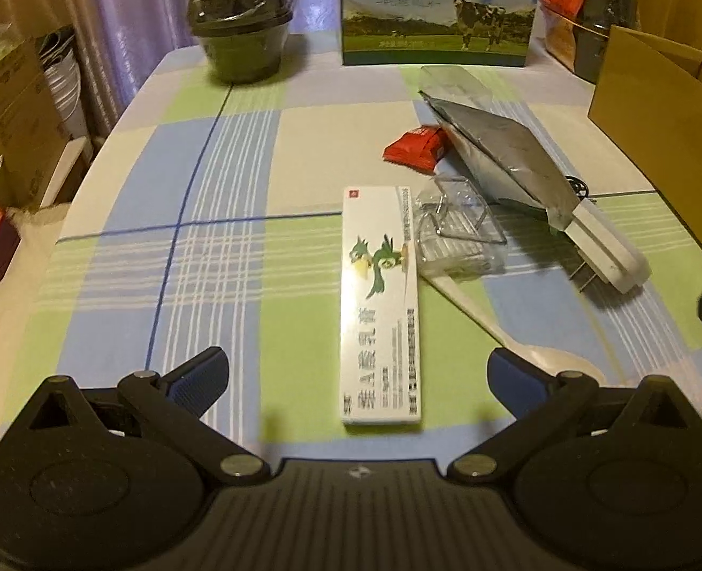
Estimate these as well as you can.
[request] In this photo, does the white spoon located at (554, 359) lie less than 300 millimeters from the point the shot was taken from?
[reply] Yes.
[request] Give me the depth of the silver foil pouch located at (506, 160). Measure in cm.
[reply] The depth is 25.5 centimeters.
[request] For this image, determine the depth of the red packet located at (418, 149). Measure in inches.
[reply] Roughly 12.6 inches.
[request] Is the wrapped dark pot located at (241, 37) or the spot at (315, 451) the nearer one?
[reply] That would be the spot at (315, 451).
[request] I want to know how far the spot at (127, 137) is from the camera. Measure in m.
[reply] 0.378 meters or so.
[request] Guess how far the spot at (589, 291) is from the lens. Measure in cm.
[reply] The camera is 24.8 centimeters from the spot at (589, 291).
